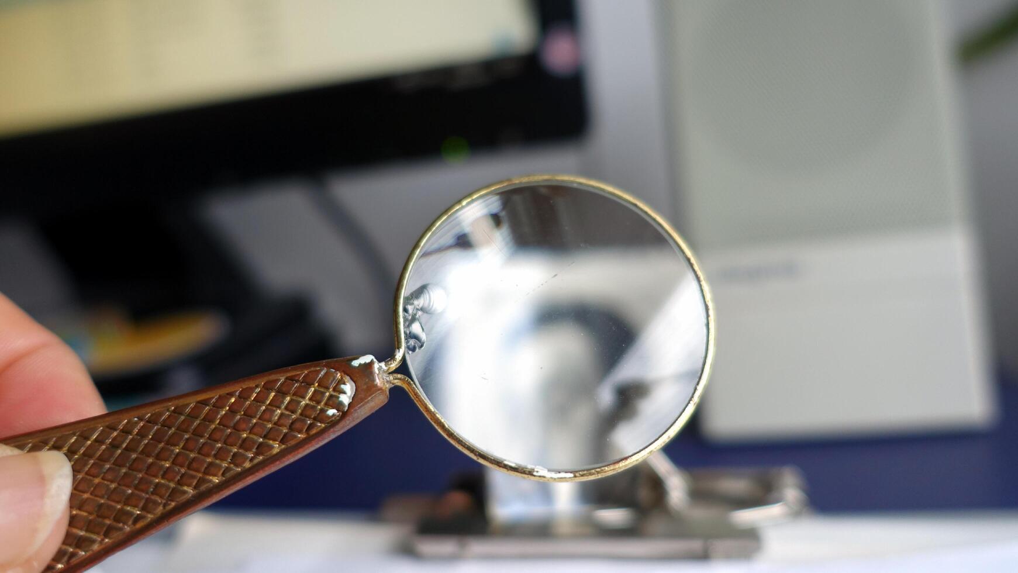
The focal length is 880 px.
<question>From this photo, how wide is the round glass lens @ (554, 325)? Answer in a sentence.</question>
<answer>In reality, the round glass lens @ (554, 325) is 4.3 centimetres wide.</answer>
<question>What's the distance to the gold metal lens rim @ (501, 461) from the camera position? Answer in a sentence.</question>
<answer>Relative to the camera, the gold metal lens rim @ (501, 461) sits at a depth of 11.3 centimetres.</answer>
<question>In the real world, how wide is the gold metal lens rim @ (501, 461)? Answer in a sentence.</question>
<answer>The estimated width of the gold metal lens rim @ (501, 461) is 4.1 centimetres.</answer>
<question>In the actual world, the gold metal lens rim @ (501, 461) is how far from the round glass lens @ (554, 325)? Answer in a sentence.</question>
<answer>Measured point to point, the gold metal lens rim @ (501, 461) and the round glass lens @ (554, 325) are 2.2 centimetres apart.</answer>
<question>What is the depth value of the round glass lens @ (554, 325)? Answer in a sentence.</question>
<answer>The photo places the round glass lens @ (554, 325) at a depth of 12.5 centimetres.</answer>
